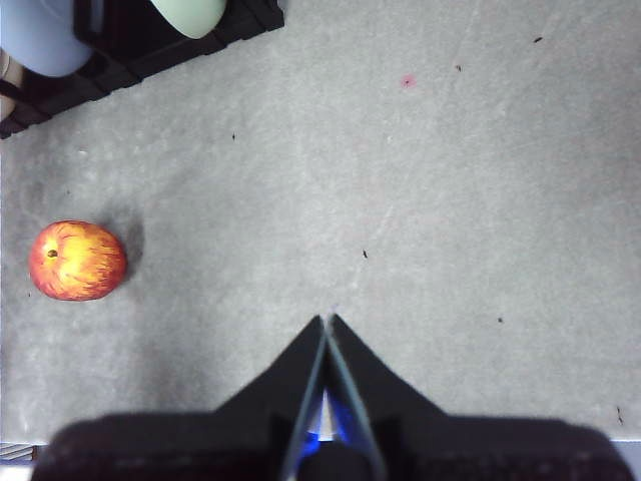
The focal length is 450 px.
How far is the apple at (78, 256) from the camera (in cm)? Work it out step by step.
Real size: about 7.0 cm
Opposite edges: (78, 220), (78, 301)
Apparent size = 301 - 220 = 81 px
Distance = focal length * real size / apparent size = 450 * 7.0 / 81 = 38.9 cm
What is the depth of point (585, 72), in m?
0.29
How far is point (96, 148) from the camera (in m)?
0.47
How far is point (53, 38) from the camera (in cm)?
37.4
